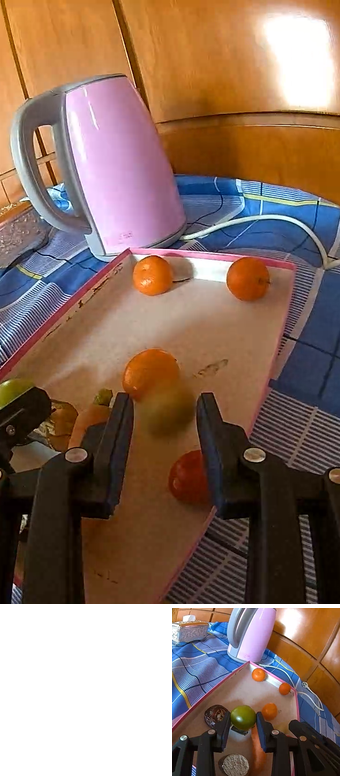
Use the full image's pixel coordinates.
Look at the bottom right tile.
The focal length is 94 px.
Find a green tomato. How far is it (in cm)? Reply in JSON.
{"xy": [243, 717], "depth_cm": 10.6}
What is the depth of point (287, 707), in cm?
24.5
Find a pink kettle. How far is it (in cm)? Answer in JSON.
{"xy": [253, 628], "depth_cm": 25.2}
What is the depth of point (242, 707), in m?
0.115
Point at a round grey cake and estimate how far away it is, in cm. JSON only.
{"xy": [236, 765], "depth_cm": 8.5}
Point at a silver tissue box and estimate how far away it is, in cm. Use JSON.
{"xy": [188, 631], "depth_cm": 28.8}
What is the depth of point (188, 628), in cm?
27.3
